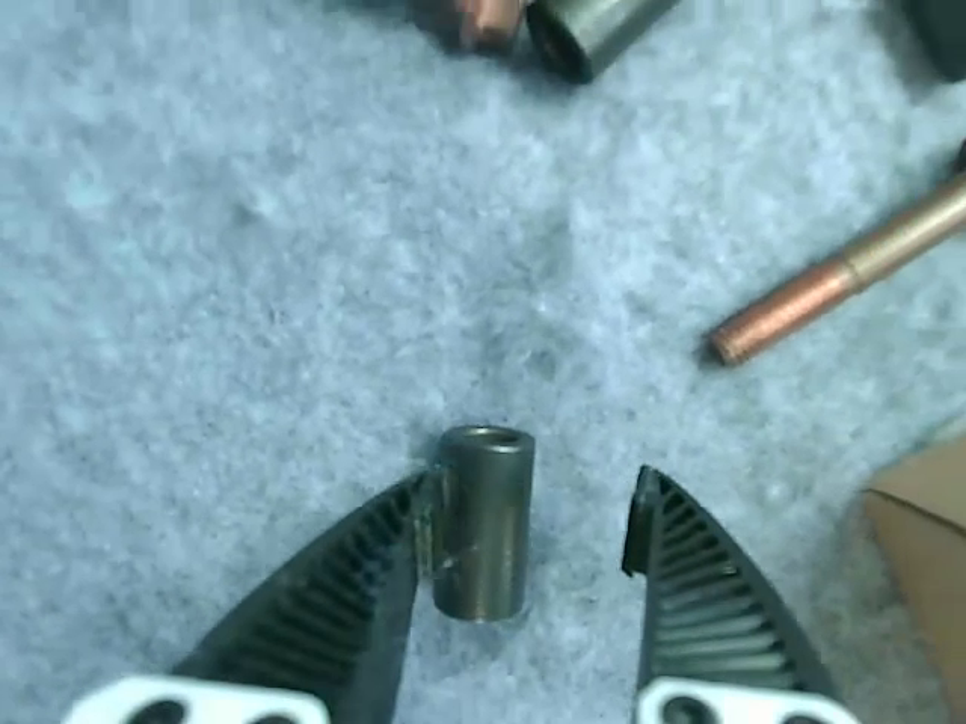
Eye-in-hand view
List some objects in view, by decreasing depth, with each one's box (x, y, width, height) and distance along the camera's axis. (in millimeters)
- copper metal rod: [709, 173, 257, 194], 135 mm
- cardboard box: [865, 437, 101, 284], 131 mm
- dark metal cylinder: [527, 0, 151, 83], 117 mm
- dark metal cylinder: [432, 425, 104, 196], 117 mm
- black plastic part: [623, 468, 215, 230], 90 mm
- black plastic part: [174, 477, 249, 247], 88 mm

